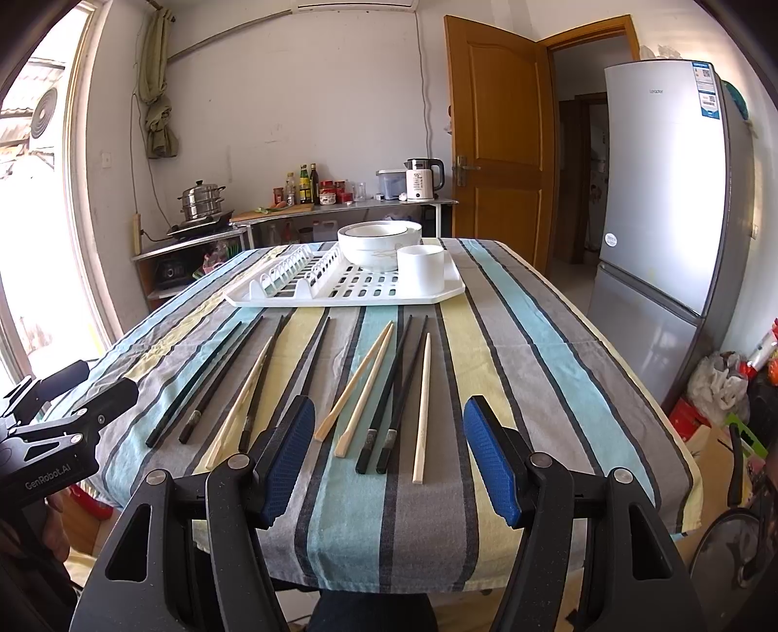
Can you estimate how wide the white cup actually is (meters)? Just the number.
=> 0.064
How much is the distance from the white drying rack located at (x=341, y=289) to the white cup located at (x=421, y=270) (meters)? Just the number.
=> 0.138
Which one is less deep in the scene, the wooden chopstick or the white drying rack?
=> wooden chopstick
